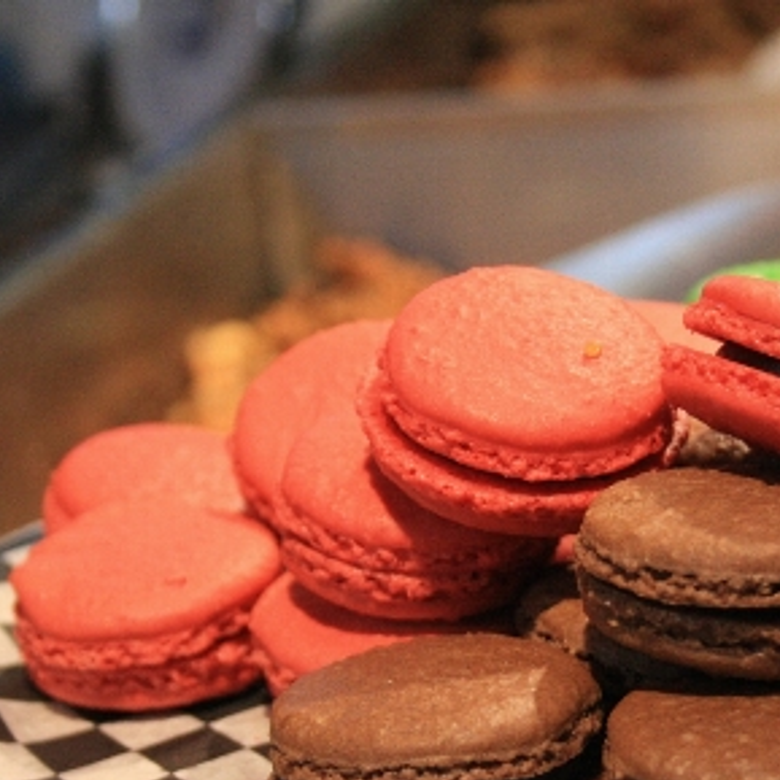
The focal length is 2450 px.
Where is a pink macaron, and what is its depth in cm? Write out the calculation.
Location: (516, 398)
Endpoints: (360, 408), (662, 390)
Apparent span = sqrt((662 - 360)^2 + (408 - 390)^2) = 303 px
Physical span ≈ 4.7 cm
Distance from the camera = focal length * physical span / apparent span = 2450 * 4.7 / 303 = 38.0 cm
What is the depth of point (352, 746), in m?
0.359
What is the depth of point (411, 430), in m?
0.384
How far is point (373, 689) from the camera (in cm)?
36.8
